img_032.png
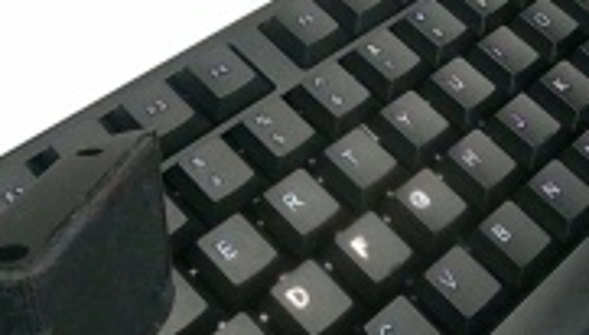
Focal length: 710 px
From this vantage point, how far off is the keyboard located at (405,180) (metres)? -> Maybe 0.171 m.
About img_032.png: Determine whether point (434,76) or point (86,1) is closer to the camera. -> It looks like point (434,76) is nearer.
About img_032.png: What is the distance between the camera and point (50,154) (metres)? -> Point (50,154) sits about 0.168 m away.
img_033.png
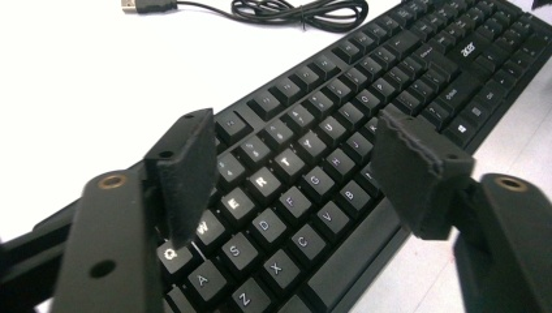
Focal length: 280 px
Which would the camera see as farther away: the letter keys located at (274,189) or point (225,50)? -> My answer is point (225,50).
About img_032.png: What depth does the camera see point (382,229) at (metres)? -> About 0.159 m.
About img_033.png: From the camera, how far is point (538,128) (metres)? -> Roughly 0.225 m from the viewpoint.
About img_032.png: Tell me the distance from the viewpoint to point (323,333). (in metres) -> It's about 0.145 m away.
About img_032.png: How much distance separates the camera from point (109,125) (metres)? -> Estimated at 0.175 m.
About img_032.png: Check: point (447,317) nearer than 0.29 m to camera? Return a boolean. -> True
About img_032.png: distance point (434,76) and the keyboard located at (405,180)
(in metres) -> About 0.031 m apart.
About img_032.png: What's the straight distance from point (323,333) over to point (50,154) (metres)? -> I get 0.075 m.
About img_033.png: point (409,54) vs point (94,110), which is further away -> Point (409,54) is further.
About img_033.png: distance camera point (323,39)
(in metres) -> Around 0.252 m.
